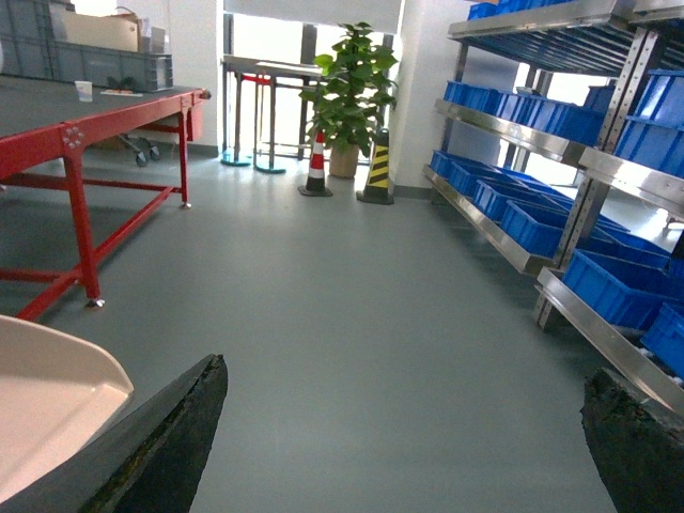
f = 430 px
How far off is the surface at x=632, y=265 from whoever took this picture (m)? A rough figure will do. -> 1.9
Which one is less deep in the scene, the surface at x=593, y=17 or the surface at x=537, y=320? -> surface at x=593, y=17
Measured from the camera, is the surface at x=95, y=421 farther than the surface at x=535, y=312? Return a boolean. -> false
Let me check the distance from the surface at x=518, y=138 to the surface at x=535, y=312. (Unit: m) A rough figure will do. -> 0.9
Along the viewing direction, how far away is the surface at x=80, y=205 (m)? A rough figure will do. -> 1.7
